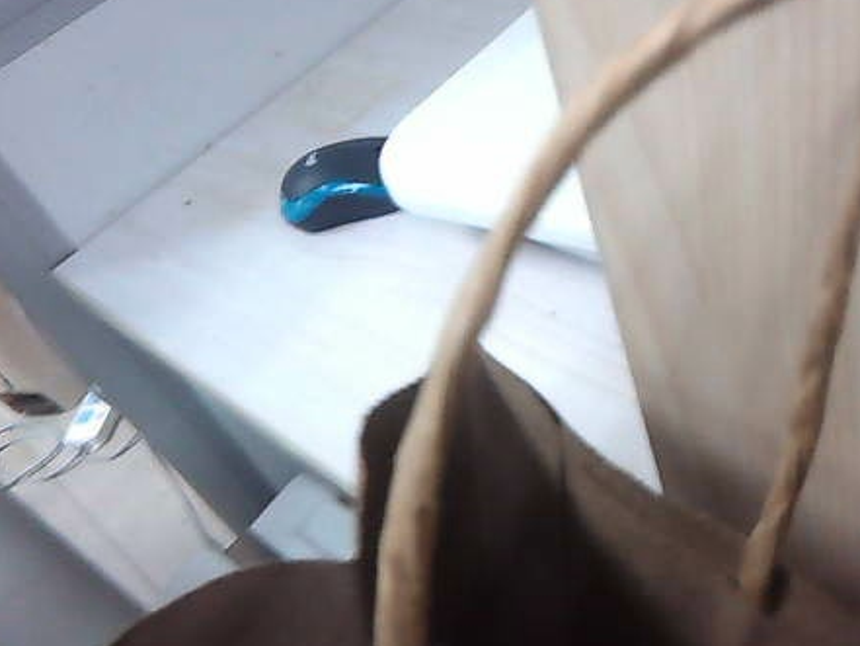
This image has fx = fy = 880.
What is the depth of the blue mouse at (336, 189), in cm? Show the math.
True size ≈ 5.0 cm
Edges: (325, 145), (345, 222)
Size in the image = √((345 − 325)² + (222 − 145)²) = 80 px
Distance from the camera = focal length × true size / size in the image = 880 × 5.0 / 80 = 55.0 cm
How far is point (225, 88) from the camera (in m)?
0.664
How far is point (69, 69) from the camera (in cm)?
58.2
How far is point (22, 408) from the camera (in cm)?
171.0
